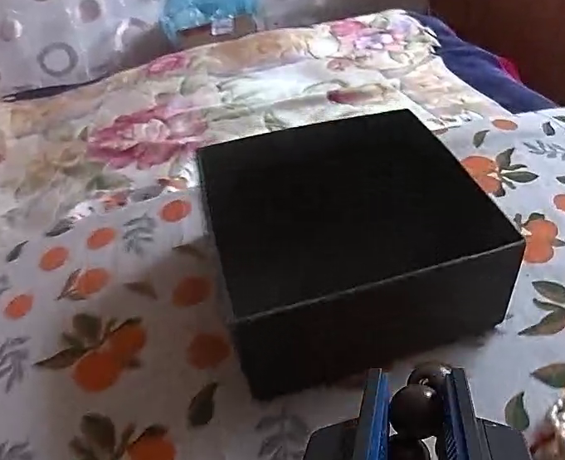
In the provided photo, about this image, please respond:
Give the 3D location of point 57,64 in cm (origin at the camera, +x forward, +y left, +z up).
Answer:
(180.7, 91.8, 63.7)

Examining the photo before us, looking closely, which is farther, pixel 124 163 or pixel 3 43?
pixel 3 43

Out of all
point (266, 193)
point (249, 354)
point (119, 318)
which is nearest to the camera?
point (249, 354)

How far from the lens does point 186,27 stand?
1.76 meters

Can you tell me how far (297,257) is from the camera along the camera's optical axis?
0.28m

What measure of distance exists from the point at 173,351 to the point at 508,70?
47.35 inches

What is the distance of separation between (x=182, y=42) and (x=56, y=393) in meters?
1.68

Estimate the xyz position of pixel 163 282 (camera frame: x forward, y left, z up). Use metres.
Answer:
(0.283, 0.068, -0.028)

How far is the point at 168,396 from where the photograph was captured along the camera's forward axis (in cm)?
22.6

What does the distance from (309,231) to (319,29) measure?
119.4 centimetres

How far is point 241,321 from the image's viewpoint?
18.1 cm

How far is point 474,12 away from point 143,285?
197.4cm

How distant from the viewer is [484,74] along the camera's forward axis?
3.652 ft

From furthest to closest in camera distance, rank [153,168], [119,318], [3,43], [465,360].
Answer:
[3,43] → [153,168] → [119,318] → [465,360]

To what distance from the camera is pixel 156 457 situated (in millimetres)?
203

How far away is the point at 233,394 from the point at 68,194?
783mm

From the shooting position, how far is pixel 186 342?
0.25 m

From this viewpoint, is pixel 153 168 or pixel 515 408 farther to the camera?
pixel 153 168

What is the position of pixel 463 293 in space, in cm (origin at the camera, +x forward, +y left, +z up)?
(20.6, -7.6, -2.7)

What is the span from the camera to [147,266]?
294mm

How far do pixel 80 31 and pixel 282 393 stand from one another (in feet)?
6.34

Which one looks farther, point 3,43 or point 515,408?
point 3,43

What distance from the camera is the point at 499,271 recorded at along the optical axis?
203 mm
